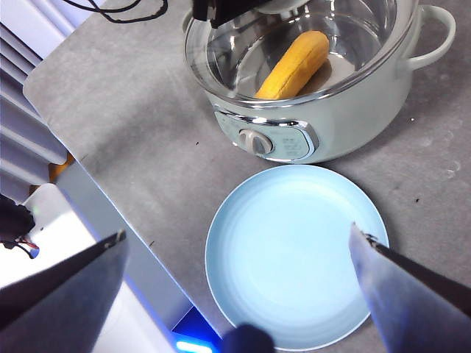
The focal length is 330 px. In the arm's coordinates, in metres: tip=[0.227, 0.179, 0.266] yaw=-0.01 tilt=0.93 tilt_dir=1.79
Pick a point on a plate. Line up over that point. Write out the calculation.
Plate: at (294, 251)
Spot straight below the gripper: (307, 317)
Offset right in the picture ≈ -0.008 m
Offset up in the picture ≈ 0.069 m
Picture right, in the arm's axes = (cos(yaw), sin(yaw)) = (cos(-0.01), sin(-0.01)) = (1.000, -0.010)
Picture up, in the arm's axes = (-sin(yaw), cos(yaw)) = (0.010, 1.000)
Move = offset right × picture right + offset up × picture up = -0.008 × (1.000, -0.010) + 0.069 × (0.010, 1.000) = (-0.007, 0.069) m
Goal = tip + move = (0.227, 0.179) + (-0.007, 0.069) = (0.220, 0.248) m
Length of the move = √((-0.007)² + 0.069²) = 0.069 m
Already lined up (within 0.02 m)? 0.069 ≥ 0.02, so no
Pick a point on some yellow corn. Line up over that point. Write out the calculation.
Yellow corn: at (294, 66)
Spot straight below the gripper: (307, 317)
Offset right in the picture ≈ 0.017 m (measured parallel to the ground, though from here the point appears left of the landing spot)
Offset up in the picture ≈ 0.256 m
Picture right, in the arm's axes = (cos(yaw), sin(yaw)) = (cos(-0.01), sin(-0.01)) = (1.000, -0.010)
Picture up, in the arm's axes = (-sin(yaw), cos(yaw)) = (0.010, 1.000)
Move = offset right × picture right + offset up × picture up = 0.017 × (1.000, -0.010) + 0.256 × (0.010, 1.000) = (0.020, 0.256) m
Goal = tip + move = (0.227, 0.179) + (0.020, 0.256) = (0.247, 0.435) m
Length of the move = √(0.020² + 0.256²) = 0.257 m
Already lined up (within 0.02 m)? 0.257 ≥ 0.02, so no
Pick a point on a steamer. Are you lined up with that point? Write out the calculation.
Steamer: at (353, 125)
Spot straight below the gripper: (307, 317)
Offset right in the picture ≈ 0.070 m
Offset up in the picture ≈ 0.169 m
Picture right, in the arm's axes = (cos(yaw), sin(yaw)) = (cos(-0.01), sin(-0.01)) = (1.000, -0.010)
Picture up, in the arm's axes = (-sin(yaw), cos(yaw)) = (0.010, 1.000)
Move = offset right × picture right + offset up × picture up = 0.070 × (1.000, -0.010) + 0.169 × (0.010, 1.000) = (0.072, 0.168) m
Goal = tip + move = (0.227, 0.179) + (0.072, 0.168) = (0.299, 0.347) m
Length of the move = √(0.072² + 0.168²) = 0.183 m
Lined up (within 0.02 m)? 0.183 ≥ 0.02, so no
